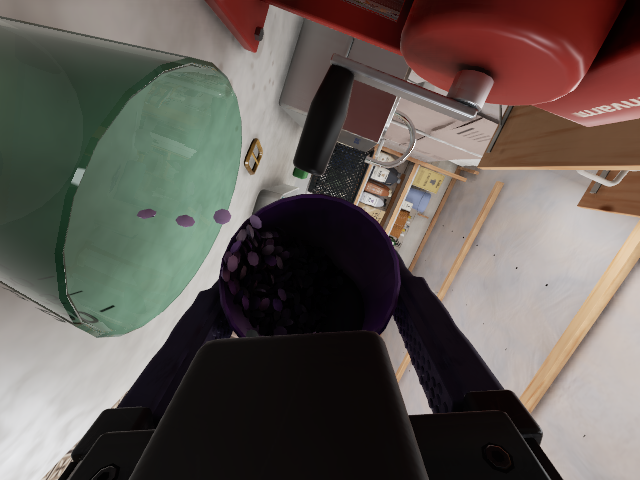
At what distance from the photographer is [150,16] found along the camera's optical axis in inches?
5.72

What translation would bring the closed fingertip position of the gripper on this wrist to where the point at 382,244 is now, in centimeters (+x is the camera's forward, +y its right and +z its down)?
(-4.3, 3.1, -1.2)

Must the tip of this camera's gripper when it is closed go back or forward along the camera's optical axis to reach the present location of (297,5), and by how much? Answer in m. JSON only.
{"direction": "forward", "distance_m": 0.045}

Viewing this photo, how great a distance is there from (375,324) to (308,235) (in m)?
0.06

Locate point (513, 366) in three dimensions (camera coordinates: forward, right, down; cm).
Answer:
(151.7, 100.9, 66.0)

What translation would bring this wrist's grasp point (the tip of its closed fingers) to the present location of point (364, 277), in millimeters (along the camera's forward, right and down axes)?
(3, 30, 8)

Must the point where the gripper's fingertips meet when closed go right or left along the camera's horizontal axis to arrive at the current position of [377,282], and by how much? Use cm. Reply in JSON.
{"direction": "right", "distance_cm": 3.3}

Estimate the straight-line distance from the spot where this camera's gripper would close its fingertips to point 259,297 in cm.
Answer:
4.0

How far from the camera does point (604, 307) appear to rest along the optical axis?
3.881ft

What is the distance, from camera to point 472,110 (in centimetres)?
16.8

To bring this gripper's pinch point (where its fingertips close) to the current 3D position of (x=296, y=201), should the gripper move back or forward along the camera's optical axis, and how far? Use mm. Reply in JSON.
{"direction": "back", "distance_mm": 37}

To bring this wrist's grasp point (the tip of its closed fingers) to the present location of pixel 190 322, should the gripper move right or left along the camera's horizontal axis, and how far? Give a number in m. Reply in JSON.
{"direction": "left", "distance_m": 0.044}

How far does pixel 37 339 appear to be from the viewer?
152 mm

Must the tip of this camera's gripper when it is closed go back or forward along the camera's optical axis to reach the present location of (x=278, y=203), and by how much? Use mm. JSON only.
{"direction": "back", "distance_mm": 40}

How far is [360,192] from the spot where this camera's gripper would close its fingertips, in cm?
283.9

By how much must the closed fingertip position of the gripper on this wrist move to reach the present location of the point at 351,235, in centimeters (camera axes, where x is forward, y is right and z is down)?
(-2.0, 2.0, -1.6)

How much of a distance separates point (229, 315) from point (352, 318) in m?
0.10

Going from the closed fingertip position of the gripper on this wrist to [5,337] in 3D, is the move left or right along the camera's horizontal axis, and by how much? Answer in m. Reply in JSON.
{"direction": "left", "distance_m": 0.141}

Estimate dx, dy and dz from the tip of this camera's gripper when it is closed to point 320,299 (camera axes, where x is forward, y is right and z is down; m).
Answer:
(0.009, 0.004, 0.022)

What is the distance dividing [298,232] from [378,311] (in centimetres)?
5.8
